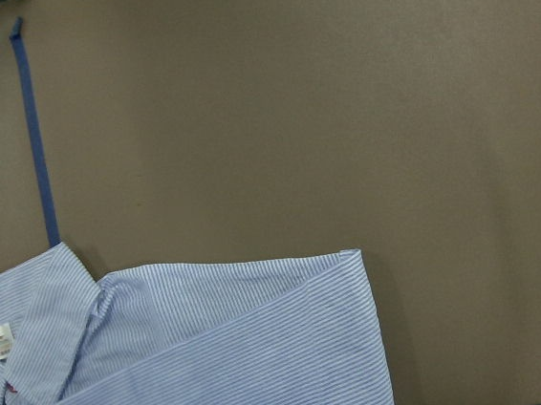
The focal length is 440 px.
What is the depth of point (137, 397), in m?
0.308
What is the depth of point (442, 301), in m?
0.272
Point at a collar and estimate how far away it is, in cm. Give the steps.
Position in the image: (50, 292)
Opposite edges: (13, 386), (63, 243)
Size in the image = sqrt((63 - 13)^2 + (386 - 243)^2) = 151 px
True size: about 11.4 cm
Depth = focal length * true size / size in the image = 440 * 11.4 / 151 = 33.2 cm
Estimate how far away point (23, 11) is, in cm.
34.7
